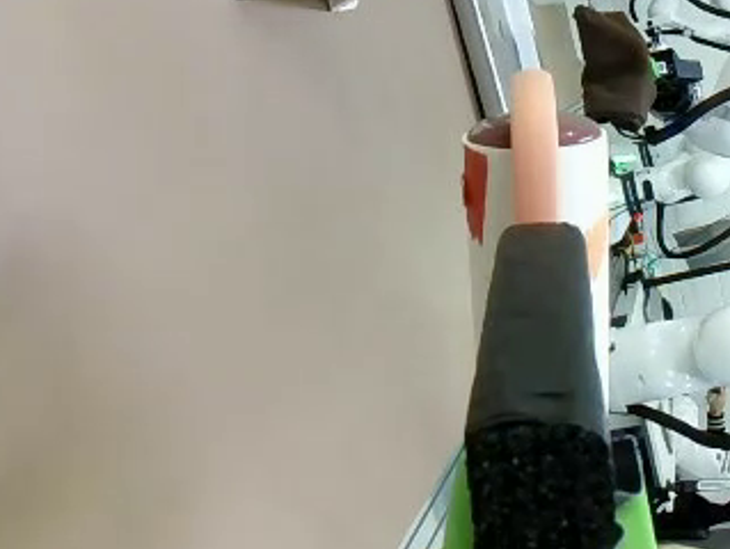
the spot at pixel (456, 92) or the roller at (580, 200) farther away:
spot at pixel (456, 92)
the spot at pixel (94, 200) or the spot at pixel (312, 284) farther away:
spot at pixel (312, 284)
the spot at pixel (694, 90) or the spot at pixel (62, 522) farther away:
spot at pixel (694, 90)
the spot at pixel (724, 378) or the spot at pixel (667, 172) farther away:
spot at pixel (667, 172)
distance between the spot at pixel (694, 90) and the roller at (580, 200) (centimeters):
103.8
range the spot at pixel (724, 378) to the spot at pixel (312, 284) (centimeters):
75.1
